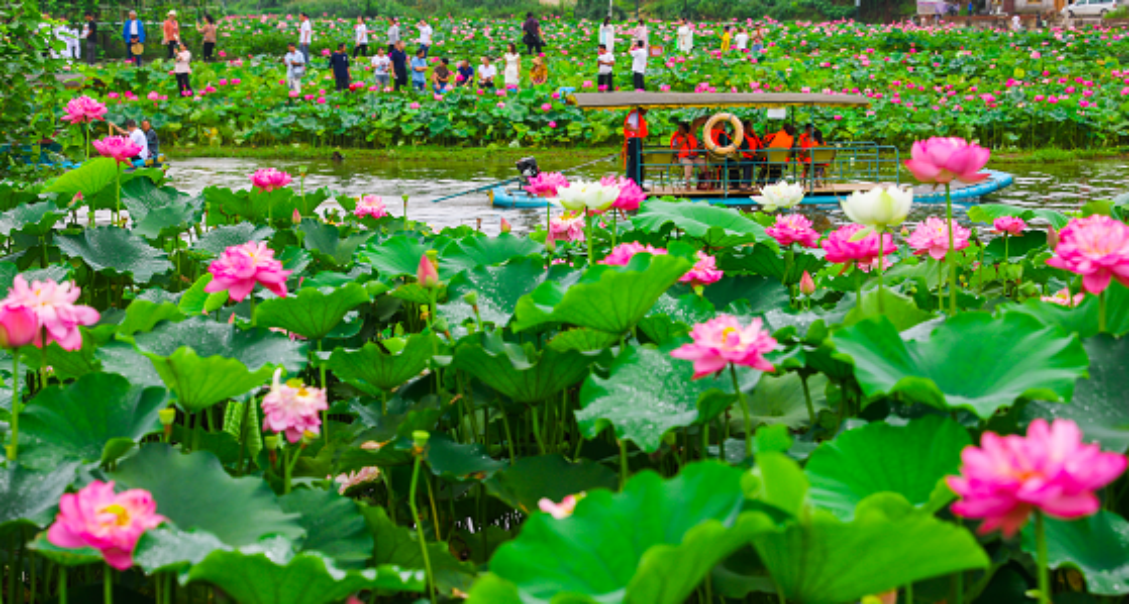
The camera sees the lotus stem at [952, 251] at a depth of 309.6 centimetres.
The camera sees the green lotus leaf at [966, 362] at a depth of 295.5 centimetres.
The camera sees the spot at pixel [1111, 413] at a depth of 292.9 centimetres.
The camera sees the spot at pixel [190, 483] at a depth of 288.7 centimetres.
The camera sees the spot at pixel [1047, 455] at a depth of 256.9 centimetres.
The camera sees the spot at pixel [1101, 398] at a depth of 293.9 centimetres.
